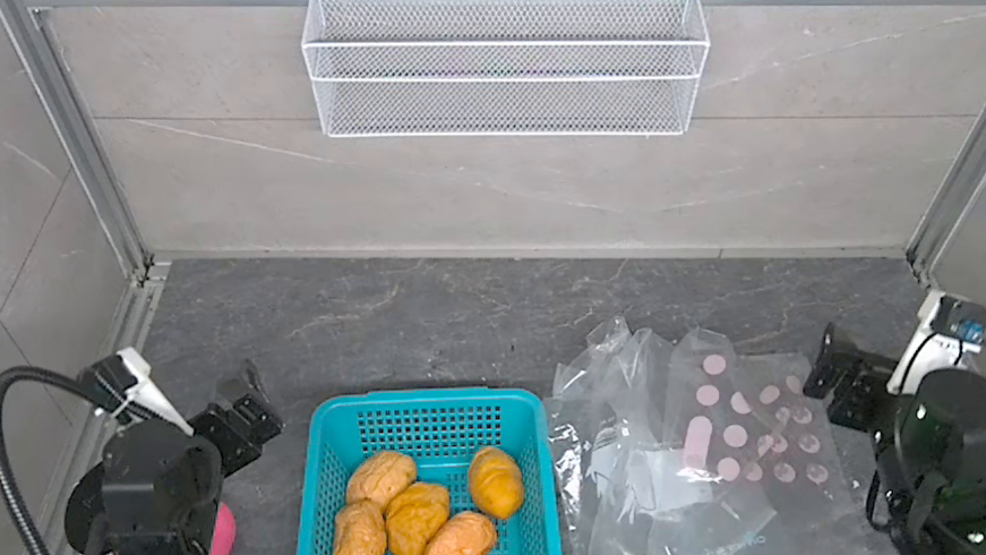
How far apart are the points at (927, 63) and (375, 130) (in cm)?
69.5
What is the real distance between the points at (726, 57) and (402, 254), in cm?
53.3
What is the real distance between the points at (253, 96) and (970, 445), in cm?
89.0
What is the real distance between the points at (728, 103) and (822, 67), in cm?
12.0
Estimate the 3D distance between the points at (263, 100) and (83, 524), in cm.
55.4
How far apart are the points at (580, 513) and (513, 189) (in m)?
0.499
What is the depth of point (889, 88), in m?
1.060
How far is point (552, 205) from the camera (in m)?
1.197
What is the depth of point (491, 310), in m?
1.173
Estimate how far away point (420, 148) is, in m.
1.130
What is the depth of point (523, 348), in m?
1.128
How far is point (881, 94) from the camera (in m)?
1.066
